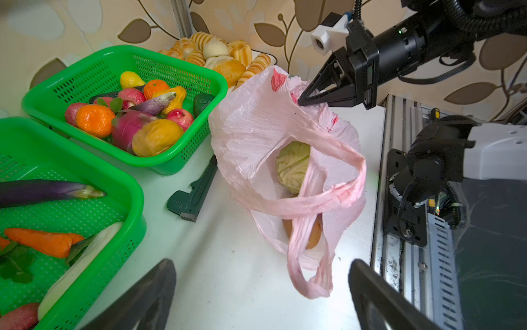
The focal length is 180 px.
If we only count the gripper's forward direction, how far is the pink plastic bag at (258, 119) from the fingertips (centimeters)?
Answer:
About 21.6 centimeters.
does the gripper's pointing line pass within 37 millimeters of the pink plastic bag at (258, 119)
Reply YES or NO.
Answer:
YES.
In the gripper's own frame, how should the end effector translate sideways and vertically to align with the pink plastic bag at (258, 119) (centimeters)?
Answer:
0.3 centimeters to the left and 2.0 centimeters up.
